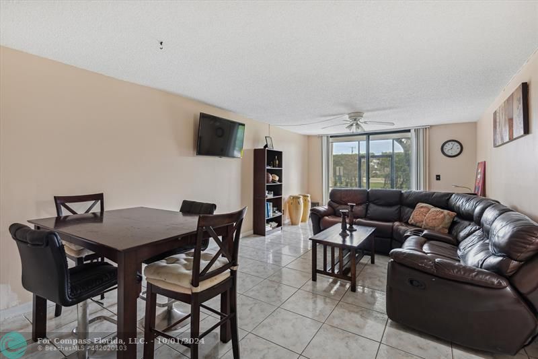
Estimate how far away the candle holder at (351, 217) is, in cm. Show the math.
Opposite edges: (351, 203), (351, 232)
True size ≈ 38.9 cm
Size in pixels = 232 − 203 = 29 px
Focal length ≈ 250 px
Distance from the camera = focal length × true size / size in pixels = 250 × 38.9 / 29 = 335.3 cm
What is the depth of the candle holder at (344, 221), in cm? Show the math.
Opposite edges: (344, 209), (344, 237)
True size ≈ 36.3 cm
Size in pixels = 237 − 209 = 28 px
Distance from the camera = focal length × true size / size in pixels = 250 × 36.3 / 28 = 324.1 cm
